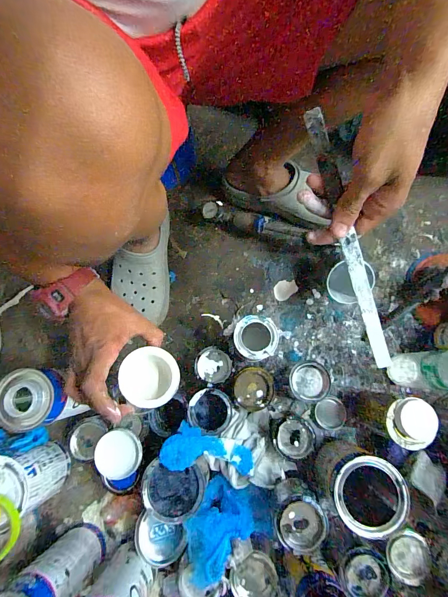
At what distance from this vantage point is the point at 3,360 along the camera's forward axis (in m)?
0.623

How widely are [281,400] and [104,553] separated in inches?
16.25

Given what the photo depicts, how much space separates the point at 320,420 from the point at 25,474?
19.86 inches

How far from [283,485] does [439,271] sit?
0.479 meters

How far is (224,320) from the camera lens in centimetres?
64.8

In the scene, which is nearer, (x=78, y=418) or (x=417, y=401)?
(x=417, y=401)

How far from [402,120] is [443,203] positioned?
562 mm

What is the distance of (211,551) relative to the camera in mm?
450

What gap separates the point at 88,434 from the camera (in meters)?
0.535

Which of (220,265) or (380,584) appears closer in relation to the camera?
(380,584)

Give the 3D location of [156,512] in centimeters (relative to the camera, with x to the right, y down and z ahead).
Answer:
(-10.3, 32.7, 46.7)

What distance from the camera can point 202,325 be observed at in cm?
65.0

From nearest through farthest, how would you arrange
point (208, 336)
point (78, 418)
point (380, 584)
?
point (380, 584), point (78, 418), point (208, 336)

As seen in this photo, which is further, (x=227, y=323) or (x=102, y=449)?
(x=227, y=323)

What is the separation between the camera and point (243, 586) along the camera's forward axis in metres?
0.477

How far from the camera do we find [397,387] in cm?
60.5

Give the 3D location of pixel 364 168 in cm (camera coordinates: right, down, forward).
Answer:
(12.5, -11.5, 27.1)

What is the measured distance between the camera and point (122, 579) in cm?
44.3

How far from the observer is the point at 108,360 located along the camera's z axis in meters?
0.345

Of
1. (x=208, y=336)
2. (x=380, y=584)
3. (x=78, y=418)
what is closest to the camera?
(x=380, y=584)

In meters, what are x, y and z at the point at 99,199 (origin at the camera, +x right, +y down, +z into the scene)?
(-0.071, -0.056, 0.174)

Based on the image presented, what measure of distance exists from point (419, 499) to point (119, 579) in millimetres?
482

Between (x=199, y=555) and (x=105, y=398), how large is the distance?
1.088 feet
